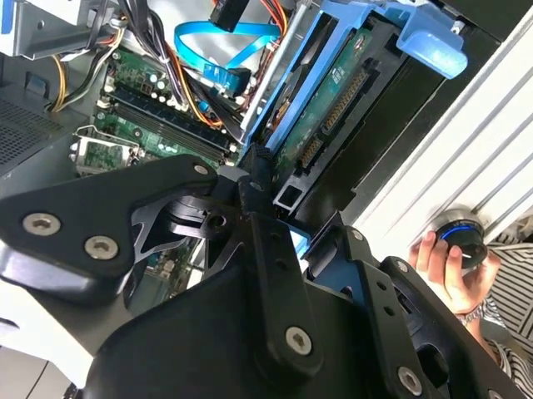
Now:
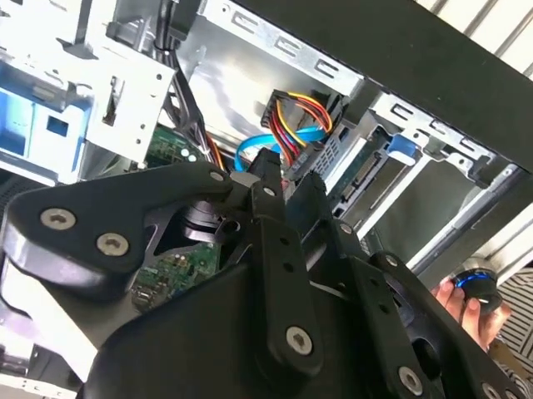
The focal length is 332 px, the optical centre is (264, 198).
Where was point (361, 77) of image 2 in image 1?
out of view
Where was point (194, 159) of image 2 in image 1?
[162, 86]
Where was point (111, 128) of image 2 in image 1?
out of view
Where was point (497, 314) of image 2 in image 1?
[486, 266]
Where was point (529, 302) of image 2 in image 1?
[528, 281]
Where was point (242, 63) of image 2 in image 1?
out of view
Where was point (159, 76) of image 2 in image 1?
out of view
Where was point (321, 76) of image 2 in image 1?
out of view
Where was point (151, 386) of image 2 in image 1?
on the gripper
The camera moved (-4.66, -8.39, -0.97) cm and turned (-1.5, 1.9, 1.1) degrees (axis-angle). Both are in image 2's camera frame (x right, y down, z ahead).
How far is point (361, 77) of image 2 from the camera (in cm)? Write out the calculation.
In image 1: out of view, so can't triangulate
Estimated depth ≈ 16.2 cm
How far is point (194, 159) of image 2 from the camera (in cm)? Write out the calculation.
In image 1: (162, 86)
Lens distortion: small
Corrected for the turn = (162, 86) rotated by (1.5, -1.9, -1.1) degrees = (147, 77)
Disparity in y = 77 − 159 = -82 px
Pixels from centre = 77 − 198 = -121 px
Depth = (focal length × move down − pixels from centre × move ahead) / disparity = (332 × (-8.39) − (-121) × (-0.97)) / (-82) = (-2785.48 − 117.37) / (-82) = -2902.85 / (-82) = 35.4 cm
